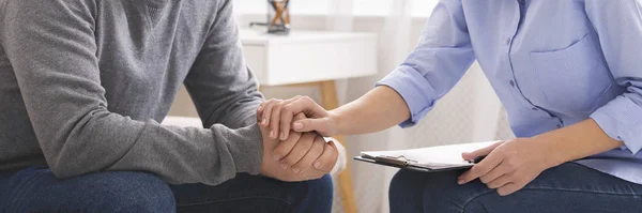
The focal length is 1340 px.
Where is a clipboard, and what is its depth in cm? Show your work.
Pixel: (427, 162)
Edges: (354, 158), (494, 141)
Size in pixels = sqrt((494 - 354)**2 + (158 - 141)**2) = 141 px
Physical size ~ 27.3 cm
Distance from the camera = focal length * physical size / size in pixels = 1340 * 27.3 / 141 = 259.4 cm
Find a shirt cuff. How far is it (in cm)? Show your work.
Pixel: (411, 92)
Edges: (396, 69), (425, 116)
Size in pixels = sqrt((425 - 396)**2 + (116 - 69)**2) = 55 px
Physical size ~ 11.5 cm
Distance from the camera = focal length * physical size / size in pixels = 1340 * 11.5 / 55 = 280.2 cm
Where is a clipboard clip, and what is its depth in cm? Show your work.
Pixel: (395, 160)
Edges: (375, 158), (416, 162)
Size in pixels = sqrt((416 - 375)**2 + (162 - 158)**2) = 41 px
Physical size ~ 7.9 cm
Distance from the camera = focal length * physical size / size in pixels = 1340 * 7.9 / 41 = 258.2 cm
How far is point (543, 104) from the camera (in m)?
2.647
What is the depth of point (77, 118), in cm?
245.7
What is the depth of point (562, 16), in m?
2.566
